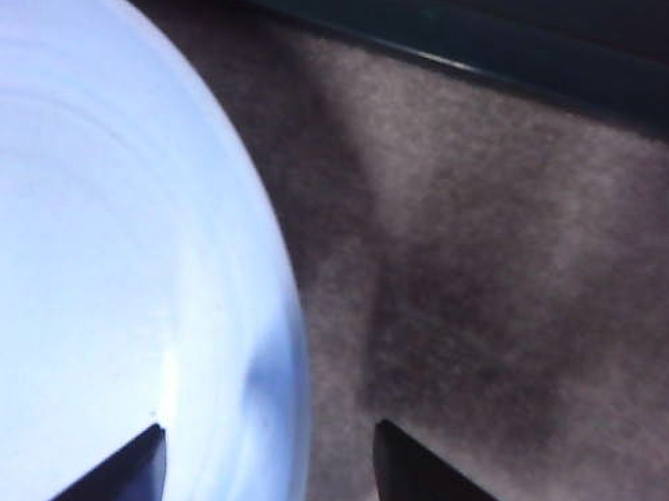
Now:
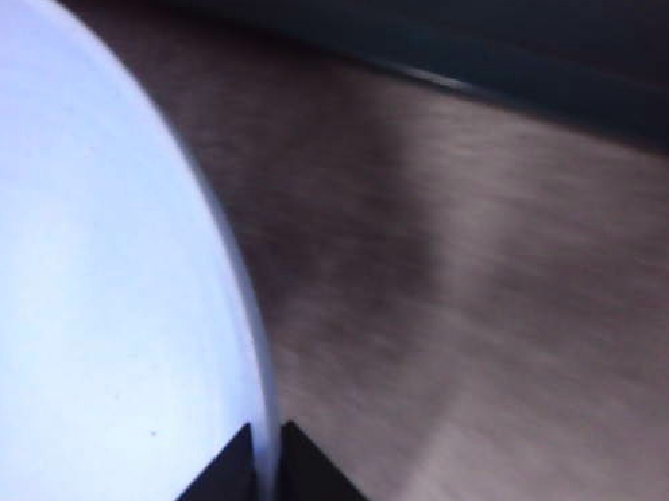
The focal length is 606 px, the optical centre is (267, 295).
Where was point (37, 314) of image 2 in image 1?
[24, 315]
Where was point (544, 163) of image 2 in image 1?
[605, 170]
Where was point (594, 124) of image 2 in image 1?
out of view
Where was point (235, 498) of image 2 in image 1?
on the gripper
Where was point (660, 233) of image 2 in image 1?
out of view
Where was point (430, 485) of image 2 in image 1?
out of view
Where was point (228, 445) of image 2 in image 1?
on the gripper
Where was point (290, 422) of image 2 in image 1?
on the gripper
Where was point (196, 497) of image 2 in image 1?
on the gripper
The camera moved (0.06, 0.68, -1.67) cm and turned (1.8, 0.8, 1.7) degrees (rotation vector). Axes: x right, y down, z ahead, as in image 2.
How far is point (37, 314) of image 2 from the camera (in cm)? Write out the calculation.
Match in image 1: (24, 315)
Lens distortion: small
Corrected for the turn = (24, 315) rotated by (-1.8, -0.8, -1.7) degrees = (15, 342)
Disparity in y = 342 − 314 = 28 px
Pixels from centre = 342 − 295 = 47 px
Depth = (focal length × move down − pixels from centre × move ahead) ÷ disparity = (606 × 0.68 − 47 × (-1.67)) ÷ 28 = (412.08 − (-78.49)) ÷ 28 = 490.57 ÷ 28 = 17.5 cm
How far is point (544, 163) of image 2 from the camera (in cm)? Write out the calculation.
Match in image 1: (605, 170)
Lens distortion: small
Corrected for the turn = (605, 170) rotated by (-1.8, -0.8, -1.7) degrees = (588, 181)
Disparity in x = 588 − 544 = 44 px
Pixels from centre = 588 − 267 = 321 px
Depth = (focal length × move right − pixels from centre × move ahead) ÷ disparity = (606 × 0.06 − 321 × (-1.67)) ÷ 44 = (36.36 − (-536.07)) ÷ 44 = 572.43 ÷ 44 = 13.0 cm
